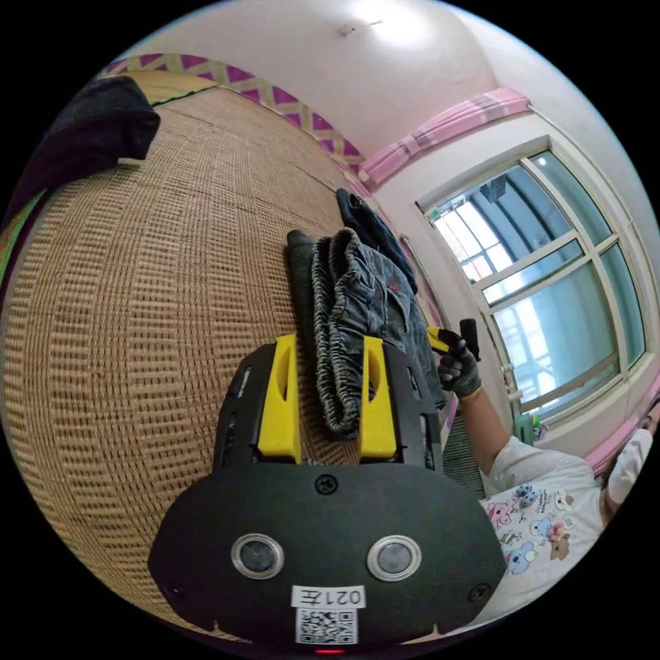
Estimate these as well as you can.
the point at (367, 232) depth (from camera) ... 0.445 m
range to the point at (180, 236) ... 0.115 m
range the point at (305, 300) to the point at (348, 207) ... 0.393 m
nearer of the point at (348, 207) and the point at (441, 204) ... the point at (348, 207)
the point at (262, 290) depth ... 0.164 m
the point at (416, 226) z distance from camera ... 1.261 m
the point at (305, 300) range from camera ... 0.176 m
